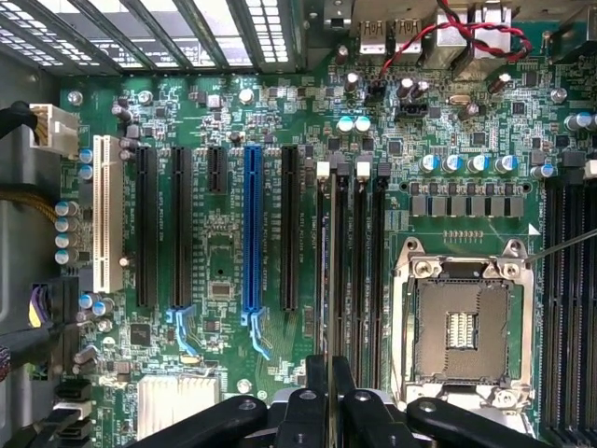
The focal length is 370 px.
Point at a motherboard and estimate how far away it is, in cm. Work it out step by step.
Position in the image: (264, 221)
Endpoints: (56, 243), (545, 229)
Span in the image = √((545 − 56)² + (243 − 229)²) = 489 px
Real span ≈ 27.3 cm
Distance from the camera = focal length × real span ÷ span in the image = 370 × 27.3 ÷ 489 = 20.7 cm
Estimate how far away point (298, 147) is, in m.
0.207
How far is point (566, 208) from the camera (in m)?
0.197
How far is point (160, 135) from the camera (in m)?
0.211
